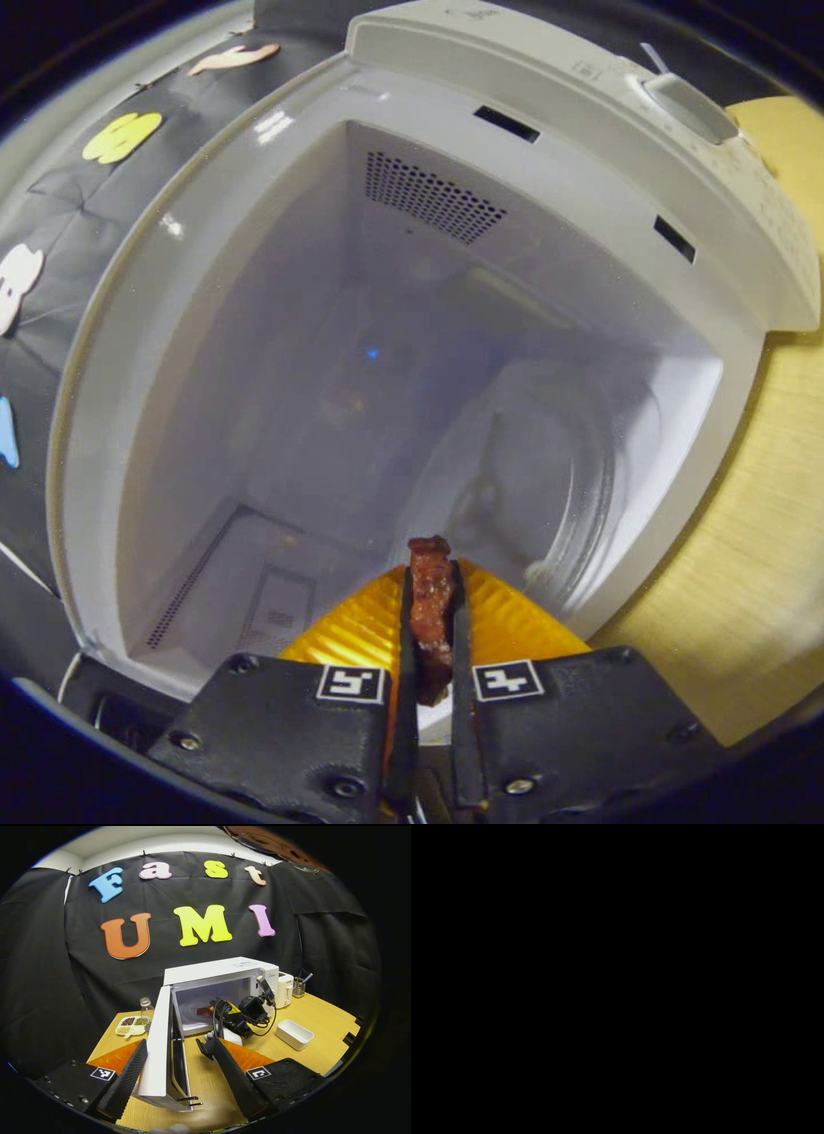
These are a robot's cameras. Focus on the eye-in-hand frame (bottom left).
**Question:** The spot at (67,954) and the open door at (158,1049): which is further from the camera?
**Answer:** Looks like the spot at (67,954).

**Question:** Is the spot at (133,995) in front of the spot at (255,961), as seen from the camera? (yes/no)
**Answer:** no

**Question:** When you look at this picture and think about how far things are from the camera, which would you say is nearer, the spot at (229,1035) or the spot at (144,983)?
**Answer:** The spot at (229,1035) is closer to the camera.

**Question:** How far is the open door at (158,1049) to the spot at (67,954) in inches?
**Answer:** Somewhere around 33.8 inches.

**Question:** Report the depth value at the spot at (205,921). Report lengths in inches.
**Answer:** Estimated at 32.3 inches.

